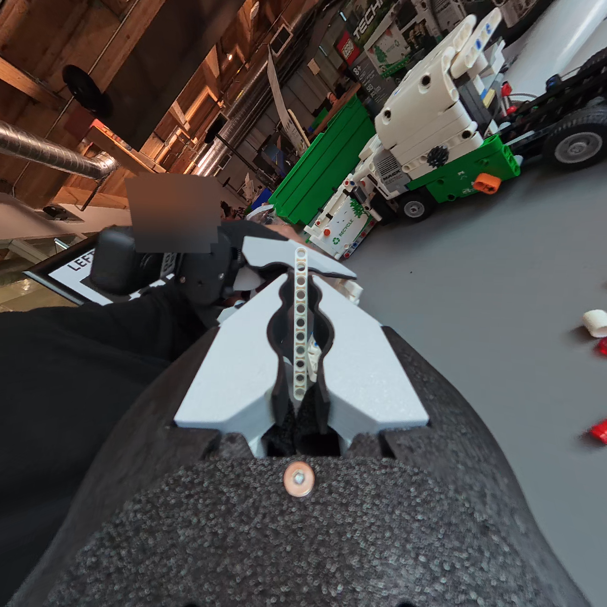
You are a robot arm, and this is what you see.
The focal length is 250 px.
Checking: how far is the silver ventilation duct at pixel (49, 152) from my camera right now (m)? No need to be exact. 2.50 m
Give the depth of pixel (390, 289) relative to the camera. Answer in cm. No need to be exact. 22 cm
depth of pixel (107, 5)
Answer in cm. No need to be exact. 278 cm
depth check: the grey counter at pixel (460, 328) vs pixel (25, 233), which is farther pixel (25, 233)
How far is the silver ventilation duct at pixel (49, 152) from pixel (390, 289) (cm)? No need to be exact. 373 cm
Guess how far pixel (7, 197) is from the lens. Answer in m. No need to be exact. 3.01 m
